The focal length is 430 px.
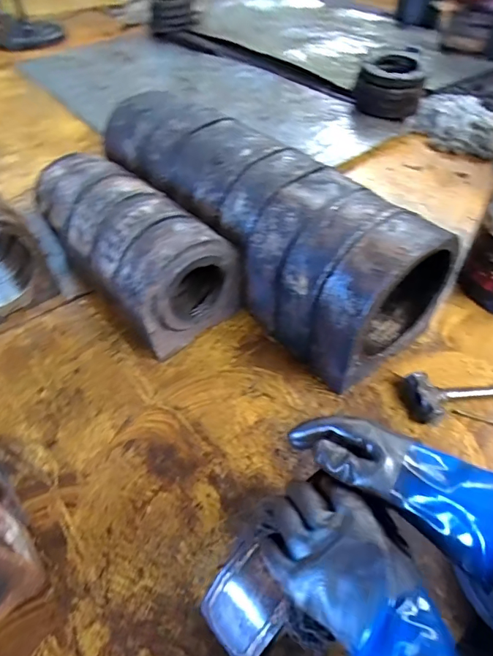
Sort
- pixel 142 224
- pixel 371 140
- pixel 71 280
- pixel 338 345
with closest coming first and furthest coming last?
pixel 338 345
pixel 142 224
pixel 71 280
pixel 371 140

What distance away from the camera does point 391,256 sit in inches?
27.07

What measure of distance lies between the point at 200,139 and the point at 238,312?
1.309 ft

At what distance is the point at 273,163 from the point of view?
2.873ft

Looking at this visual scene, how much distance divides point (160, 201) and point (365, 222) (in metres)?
0.433

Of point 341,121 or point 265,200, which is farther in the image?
point 341,121

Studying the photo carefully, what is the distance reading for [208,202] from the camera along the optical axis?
898 millimetres

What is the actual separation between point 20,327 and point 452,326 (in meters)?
1.011

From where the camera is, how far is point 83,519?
0.721 metres

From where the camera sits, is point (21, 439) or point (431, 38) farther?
point (431, 38)

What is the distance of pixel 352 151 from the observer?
149.8 centimetres

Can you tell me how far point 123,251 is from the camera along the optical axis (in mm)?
832

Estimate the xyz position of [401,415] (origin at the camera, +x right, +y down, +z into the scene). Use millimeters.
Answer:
(302, 170, 829)

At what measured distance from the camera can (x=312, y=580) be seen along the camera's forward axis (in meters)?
0.381

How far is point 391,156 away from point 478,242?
2.131ft

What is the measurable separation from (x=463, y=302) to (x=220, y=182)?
25.12 inches

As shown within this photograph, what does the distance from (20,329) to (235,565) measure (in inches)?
31.61

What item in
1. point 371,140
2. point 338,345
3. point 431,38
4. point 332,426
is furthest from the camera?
point 431,38

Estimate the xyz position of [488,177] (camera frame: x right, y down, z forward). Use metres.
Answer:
(0.795, -0.495, 1.394)

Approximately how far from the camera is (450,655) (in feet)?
1.039

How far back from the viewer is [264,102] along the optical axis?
1.887 m

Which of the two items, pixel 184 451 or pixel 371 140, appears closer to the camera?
pixel 184 451

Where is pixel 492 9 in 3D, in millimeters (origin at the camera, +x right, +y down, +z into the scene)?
(1108, -1438, 1914)
